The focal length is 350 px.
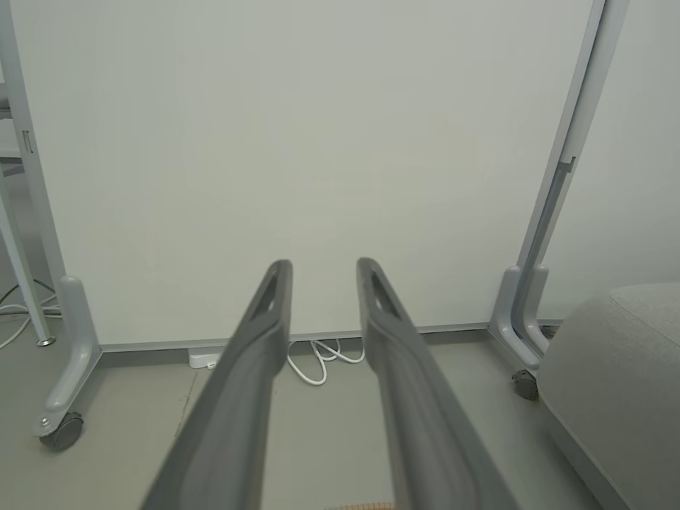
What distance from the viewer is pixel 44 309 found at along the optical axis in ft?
2.852

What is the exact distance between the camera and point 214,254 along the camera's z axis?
0.681 m

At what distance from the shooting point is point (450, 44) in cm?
59.1

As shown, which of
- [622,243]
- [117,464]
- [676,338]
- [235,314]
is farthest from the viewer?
[622,243]

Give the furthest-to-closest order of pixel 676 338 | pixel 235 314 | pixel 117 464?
pixel 235 314, pixel 117 464, pixel 676 338

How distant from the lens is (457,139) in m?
0.670

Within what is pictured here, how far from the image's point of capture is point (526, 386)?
2.554 feet

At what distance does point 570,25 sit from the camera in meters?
0.608

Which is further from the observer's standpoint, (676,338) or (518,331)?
(518,331)

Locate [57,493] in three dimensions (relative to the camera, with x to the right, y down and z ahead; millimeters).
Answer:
(-448, 379, 526)

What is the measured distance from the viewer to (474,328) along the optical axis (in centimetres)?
90.1

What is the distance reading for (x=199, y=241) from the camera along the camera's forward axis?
2.176ft

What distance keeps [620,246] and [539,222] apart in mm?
271

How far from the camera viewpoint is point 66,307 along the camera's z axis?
65.9 cm

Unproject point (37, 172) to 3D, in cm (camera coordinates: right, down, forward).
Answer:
(-51.1, -13.9, 55.8)

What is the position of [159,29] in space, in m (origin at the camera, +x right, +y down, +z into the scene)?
(-0.277, -0.347, 0.507)

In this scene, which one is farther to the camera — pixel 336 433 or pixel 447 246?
pixel 447 246

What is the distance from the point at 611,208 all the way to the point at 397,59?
634 mm

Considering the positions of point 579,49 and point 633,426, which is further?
point 579,49

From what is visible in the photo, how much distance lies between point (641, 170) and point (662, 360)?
1.811ft

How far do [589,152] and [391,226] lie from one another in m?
0.463

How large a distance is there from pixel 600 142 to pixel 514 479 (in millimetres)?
694

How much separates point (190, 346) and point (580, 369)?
744mm
